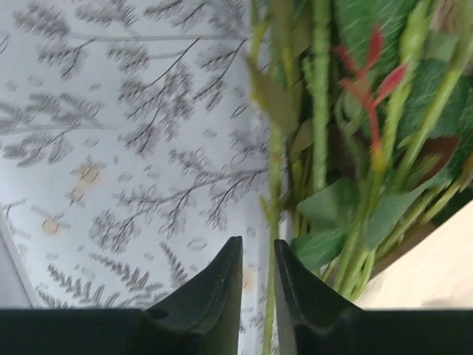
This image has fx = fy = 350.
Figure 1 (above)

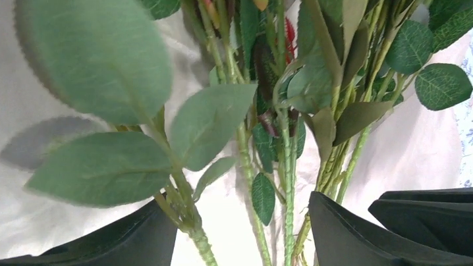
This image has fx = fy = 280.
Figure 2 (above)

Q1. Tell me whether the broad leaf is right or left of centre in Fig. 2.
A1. left

